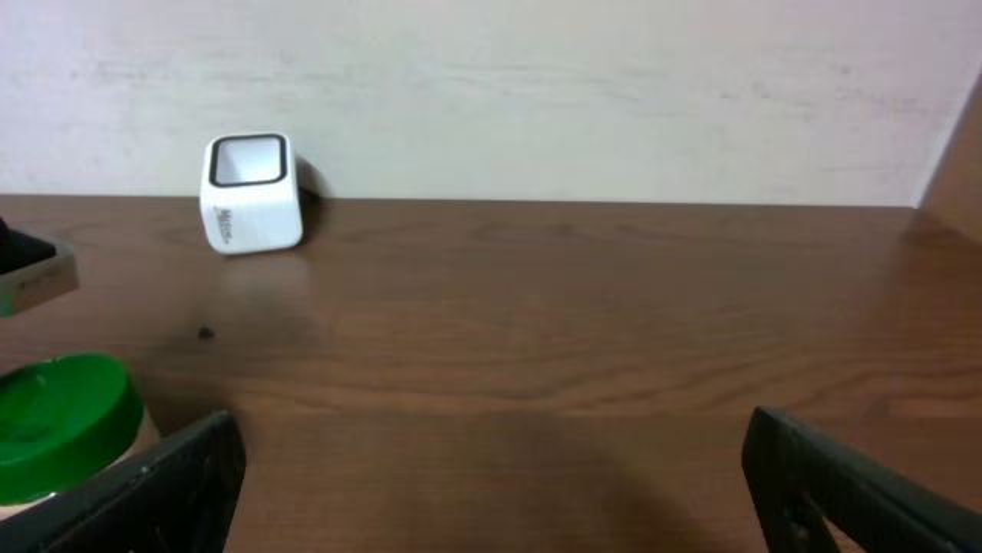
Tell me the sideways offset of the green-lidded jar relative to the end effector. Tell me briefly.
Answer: 6.6 inches to the left to line up with the green-lidded jar.
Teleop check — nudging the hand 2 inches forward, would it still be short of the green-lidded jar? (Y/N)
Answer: Y
